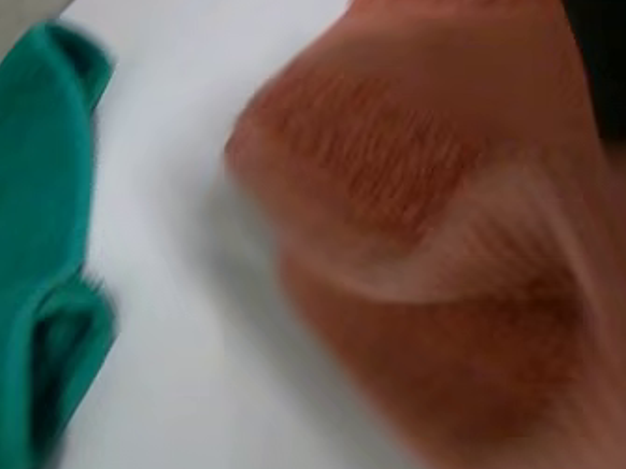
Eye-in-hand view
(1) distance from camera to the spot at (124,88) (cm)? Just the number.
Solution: 33.2
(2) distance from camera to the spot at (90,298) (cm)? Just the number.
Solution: 22.6
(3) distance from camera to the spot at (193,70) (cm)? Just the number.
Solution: 30.6
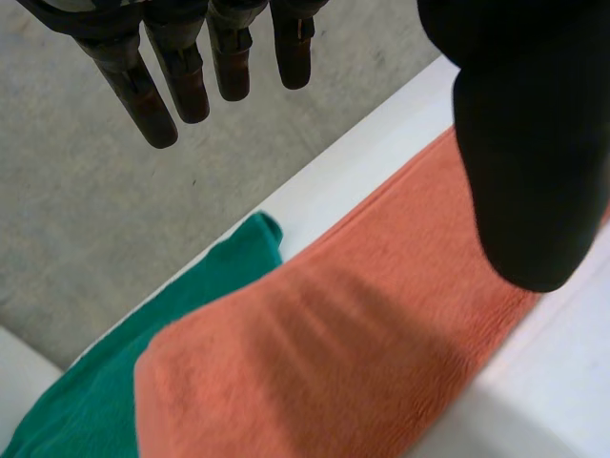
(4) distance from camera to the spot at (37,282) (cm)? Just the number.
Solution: 53.1
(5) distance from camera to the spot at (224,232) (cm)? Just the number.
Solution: 62.4
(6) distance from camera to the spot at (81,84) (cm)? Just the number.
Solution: 48.8
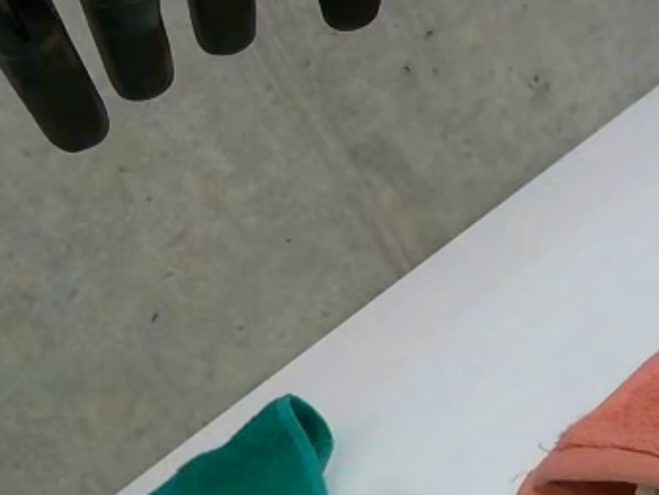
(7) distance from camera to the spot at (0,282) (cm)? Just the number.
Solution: 55.5
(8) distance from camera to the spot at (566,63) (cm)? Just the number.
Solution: 68.2
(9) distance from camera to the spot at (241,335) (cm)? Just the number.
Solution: 61.8
